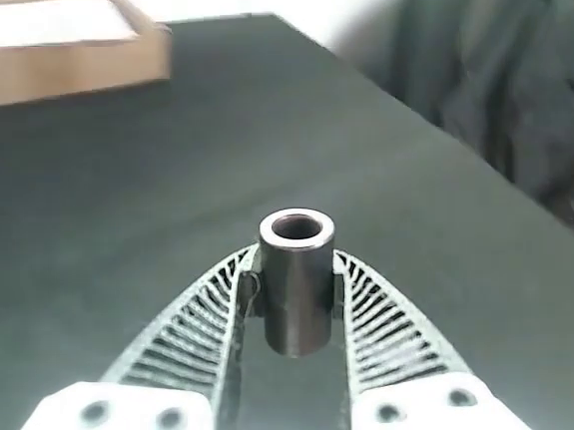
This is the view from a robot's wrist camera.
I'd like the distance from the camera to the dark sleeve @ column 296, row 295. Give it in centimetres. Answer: approximately 11.7 centimetres
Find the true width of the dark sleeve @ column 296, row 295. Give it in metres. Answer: approximately 0.020 metres
